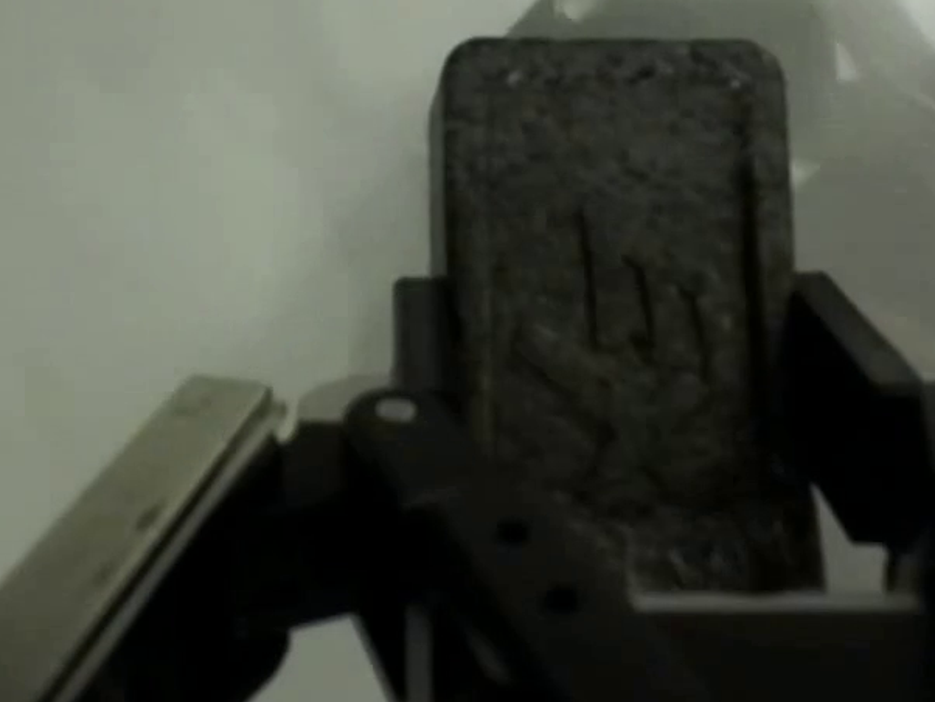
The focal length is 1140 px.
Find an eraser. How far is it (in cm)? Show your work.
Pixel: (617, 170)
Edge pixels: (598, 39), (640, 577)
Size in the image = sqrt((640 - 598)^2 + (577 - 39)^2) = 540 px
True size: about 7.7 cm
Depth = focal length * true size / size in the image = 1140 * 7.7 / 540 = 16.3 cm
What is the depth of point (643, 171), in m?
0.166
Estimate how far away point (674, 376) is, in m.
0.158
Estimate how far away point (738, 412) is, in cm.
15.6
